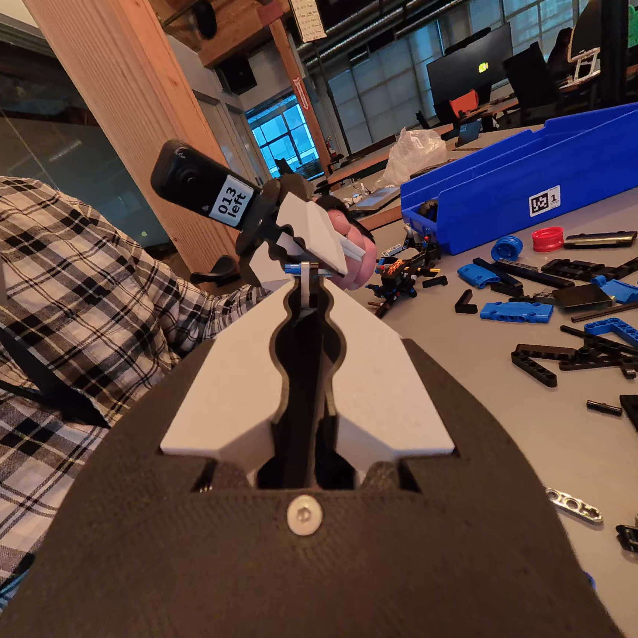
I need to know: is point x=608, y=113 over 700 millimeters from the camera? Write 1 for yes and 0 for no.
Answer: 0
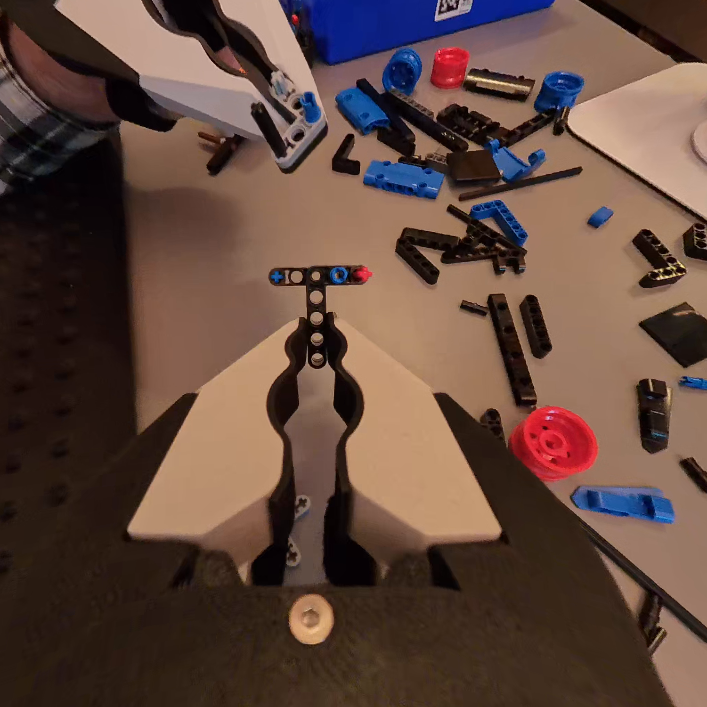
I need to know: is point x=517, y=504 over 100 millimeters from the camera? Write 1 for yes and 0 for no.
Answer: 0
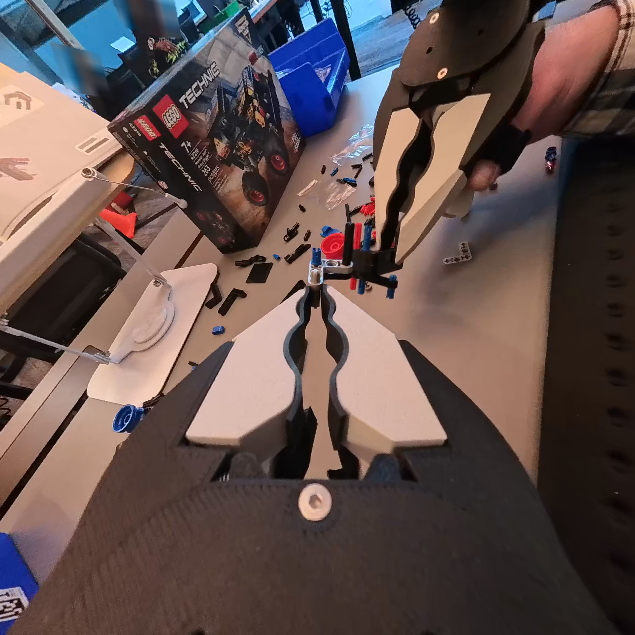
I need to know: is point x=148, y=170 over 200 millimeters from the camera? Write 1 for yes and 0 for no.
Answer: 1
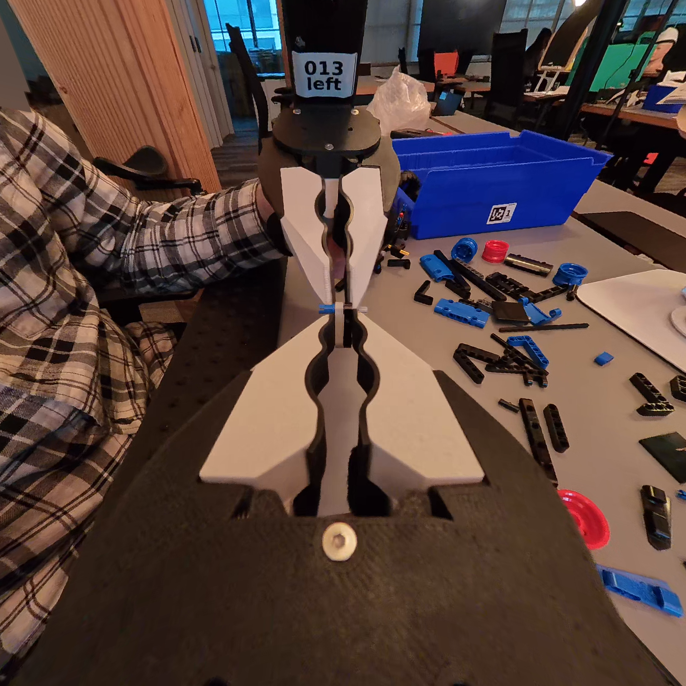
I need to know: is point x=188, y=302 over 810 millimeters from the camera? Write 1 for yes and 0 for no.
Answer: 0
